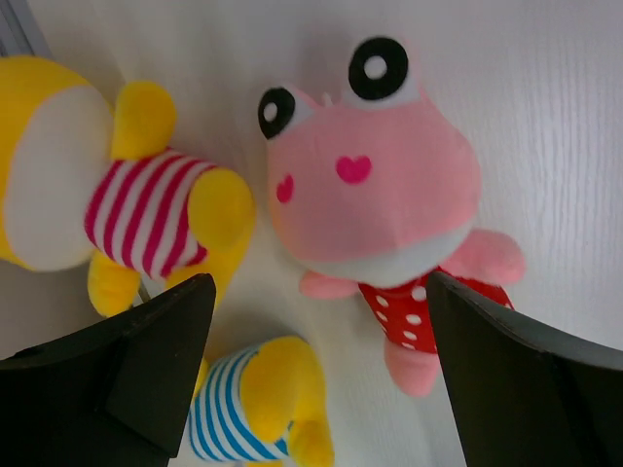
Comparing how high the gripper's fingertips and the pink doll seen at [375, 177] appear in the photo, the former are lower.
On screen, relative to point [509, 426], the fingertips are higher.
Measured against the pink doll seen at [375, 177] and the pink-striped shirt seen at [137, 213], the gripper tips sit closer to the pink doll.
